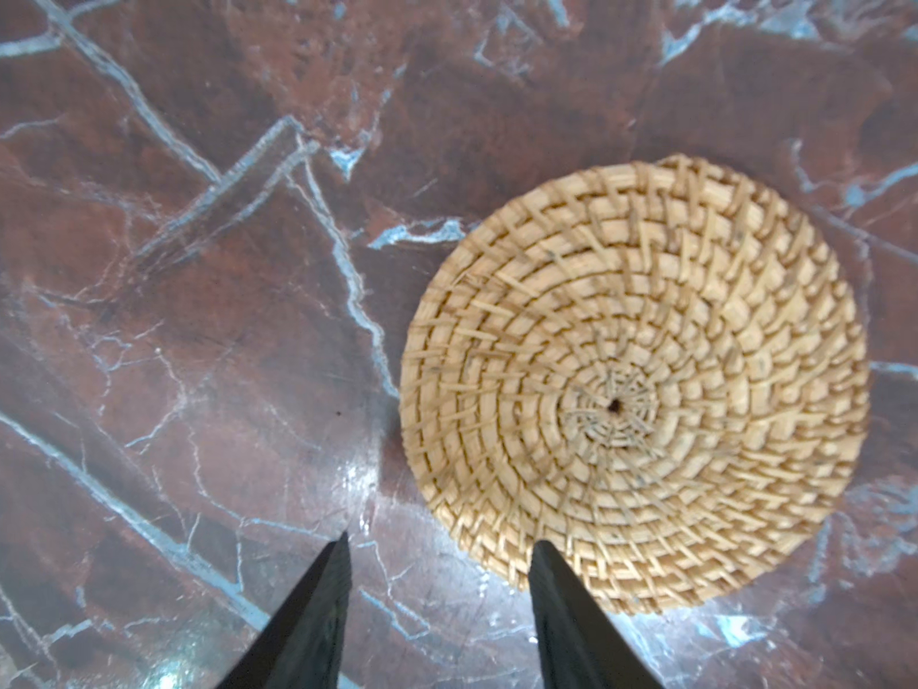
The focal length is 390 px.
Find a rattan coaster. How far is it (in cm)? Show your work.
Location: (634, 395)
Edge pixels: (402, 425), (865, 352)
Size in the image = √((865 − 402)² + (425 − 352)²) = 469 px
Actual size ≈ 10.6 cm
Depth = focal length × actual size ÷ size in the image = 390 × 10.6 ÷ 469 = 8.8 cm
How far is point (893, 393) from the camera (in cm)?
8.9
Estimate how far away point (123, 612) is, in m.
0.14
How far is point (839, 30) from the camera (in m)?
0.08
